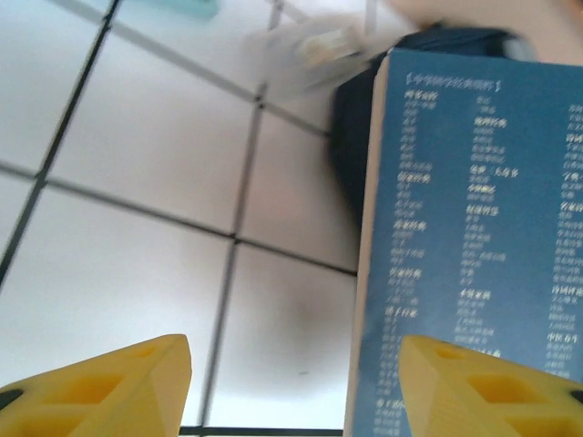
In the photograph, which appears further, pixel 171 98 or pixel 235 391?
pixel 171 98

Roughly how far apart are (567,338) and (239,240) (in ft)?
0.516

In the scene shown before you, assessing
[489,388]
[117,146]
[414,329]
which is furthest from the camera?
[117,146]

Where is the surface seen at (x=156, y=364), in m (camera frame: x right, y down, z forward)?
(-0.028, 0.030, 0.075)

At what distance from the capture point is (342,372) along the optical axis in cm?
23.0

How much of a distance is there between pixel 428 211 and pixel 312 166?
0.467ft

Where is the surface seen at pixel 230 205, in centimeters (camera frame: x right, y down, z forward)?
(-3.6, -0.9, 21.5)

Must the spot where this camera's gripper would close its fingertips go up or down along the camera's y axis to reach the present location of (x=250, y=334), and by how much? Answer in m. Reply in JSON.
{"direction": "down", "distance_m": 0.030}

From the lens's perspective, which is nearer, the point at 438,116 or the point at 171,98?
the point at 438,116

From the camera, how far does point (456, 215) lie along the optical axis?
12.7 cm

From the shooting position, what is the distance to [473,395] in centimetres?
6.3

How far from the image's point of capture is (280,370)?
0.676ft

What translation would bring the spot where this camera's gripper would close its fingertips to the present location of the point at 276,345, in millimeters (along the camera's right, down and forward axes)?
(-9, 38, 115)

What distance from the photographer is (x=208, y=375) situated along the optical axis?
0.602ft

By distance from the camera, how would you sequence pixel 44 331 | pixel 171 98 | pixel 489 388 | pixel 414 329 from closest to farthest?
pixel 489 388 → pixel 414 329 → pixel 44 331 → pixel 171 98

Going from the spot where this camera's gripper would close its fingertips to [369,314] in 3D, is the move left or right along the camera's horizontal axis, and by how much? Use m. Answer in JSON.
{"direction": "right", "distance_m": 0.026}

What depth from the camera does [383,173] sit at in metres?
0.128

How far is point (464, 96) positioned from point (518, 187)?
0.124ft

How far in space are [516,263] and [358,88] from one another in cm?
17.5

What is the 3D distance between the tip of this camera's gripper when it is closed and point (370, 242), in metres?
0.050

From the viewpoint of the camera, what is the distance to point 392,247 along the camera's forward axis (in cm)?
12.5

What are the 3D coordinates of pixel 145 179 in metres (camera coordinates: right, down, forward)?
(-0.077, -0.022, 0.191)

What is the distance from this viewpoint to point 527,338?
12.4 cm

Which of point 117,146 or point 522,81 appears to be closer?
point 522,81

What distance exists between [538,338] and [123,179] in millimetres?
193

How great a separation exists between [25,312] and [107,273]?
0.034 metres

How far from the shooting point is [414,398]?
85 millimetres
